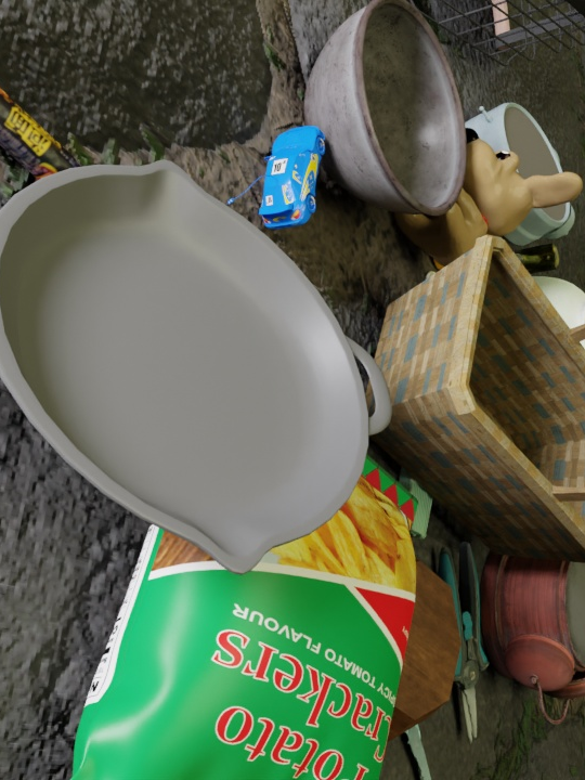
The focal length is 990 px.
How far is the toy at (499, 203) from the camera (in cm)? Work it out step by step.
Opposite edges: (423, 253), (576, 173)
Real span ≈ 13.3 cm
Apparent span = √((576 − 423)² + (253 − 173)²) = 173 px
Depth = focal length × real span ÷ apparent span = 990 × 13.3 ÷ 173 = 76.1 cm
